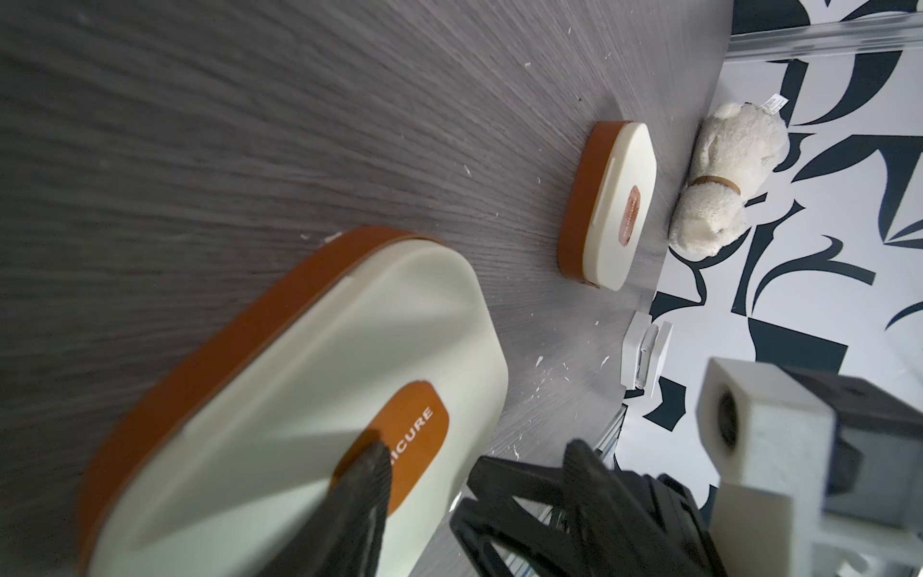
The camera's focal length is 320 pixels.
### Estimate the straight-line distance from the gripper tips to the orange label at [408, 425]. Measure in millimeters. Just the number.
20

